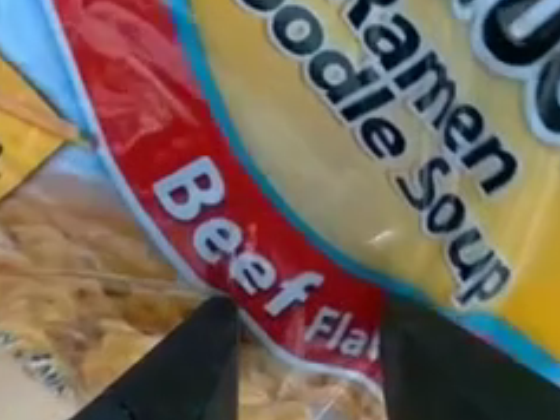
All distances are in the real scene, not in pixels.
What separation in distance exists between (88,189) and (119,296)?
0.053 feet

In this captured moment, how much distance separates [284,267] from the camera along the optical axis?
0.105 m

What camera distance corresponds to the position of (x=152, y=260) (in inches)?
4.14

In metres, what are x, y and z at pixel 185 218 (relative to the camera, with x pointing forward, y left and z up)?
(0.102, 0.013, -0.001)

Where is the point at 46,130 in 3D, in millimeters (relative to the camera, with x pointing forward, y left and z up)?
(97, 30, 10)

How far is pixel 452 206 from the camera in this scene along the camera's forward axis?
104 millimetres

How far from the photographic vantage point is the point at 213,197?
0.101 meters

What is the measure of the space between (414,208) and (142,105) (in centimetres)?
3.8

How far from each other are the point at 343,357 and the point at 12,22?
64mm

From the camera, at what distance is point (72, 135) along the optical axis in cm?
9.7

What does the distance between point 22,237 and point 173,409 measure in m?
0.044

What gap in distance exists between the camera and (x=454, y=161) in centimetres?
10.2

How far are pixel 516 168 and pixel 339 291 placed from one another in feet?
0.094

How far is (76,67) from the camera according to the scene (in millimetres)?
94

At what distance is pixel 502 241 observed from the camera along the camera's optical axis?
0.106 metres

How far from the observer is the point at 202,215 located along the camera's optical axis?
0.102m

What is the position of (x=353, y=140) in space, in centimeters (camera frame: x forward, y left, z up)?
(10.0, -0.9, 0.9)
